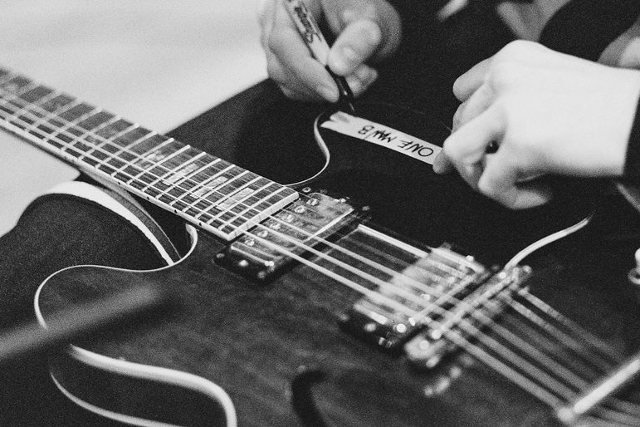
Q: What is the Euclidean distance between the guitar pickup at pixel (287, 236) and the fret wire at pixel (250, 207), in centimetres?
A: 4.1
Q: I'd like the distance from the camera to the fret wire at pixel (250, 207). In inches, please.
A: 31.2
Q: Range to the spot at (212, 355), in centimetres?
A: 69.7
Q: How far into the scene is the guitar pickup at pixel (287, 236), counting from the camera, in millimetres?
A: 763
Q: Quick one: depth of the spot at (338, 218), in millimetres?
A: 774
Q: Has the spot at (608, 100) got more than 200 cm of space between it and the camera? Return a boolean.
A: false
